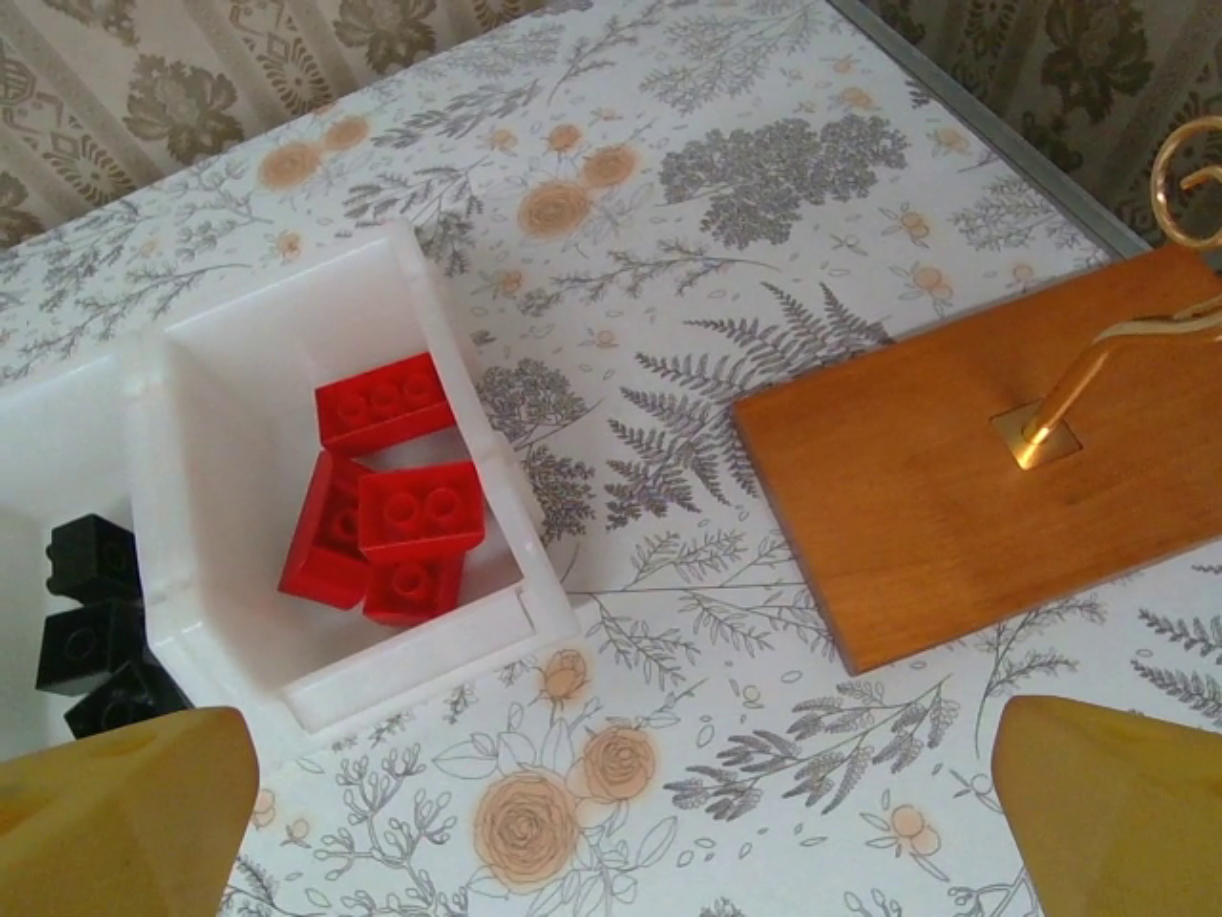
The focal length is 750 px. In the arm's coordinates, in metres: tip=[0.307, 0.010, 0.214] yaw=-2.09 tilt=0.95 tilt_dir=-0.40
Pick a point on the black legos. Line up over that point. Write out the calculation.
Black legos: pixel (86, 621)
Spot straight below the gripper: (717, 817)
Offset right in the image ≈ -0.256 m
Offset up in the image ≈ 0.078 m
Image right, in the arm's axes = (cos(yaw), sin(yaw)) = (cos(-2.09), sin(-2.09)) = (-0.496, -0.868)
Image up, in the arm's axes = (-sin(yaw), cos(yaw)) = (0.868, -0.496)
Move = offset right × image right + offset up × image up = -0.256 × (-0.496, -0.868) + 0.078 × (0.868, -0.496) = (0.195, 0.184) m
Target = tip + move = (0.307, 0.010) + (0.195, 0.184) = (0.502, 0.194) m
Distance to move = √(0.195² + 0.184²) = 0.268 m
Lined up already (within 0.02 m)? 0.268 ≥ 0.02, so no
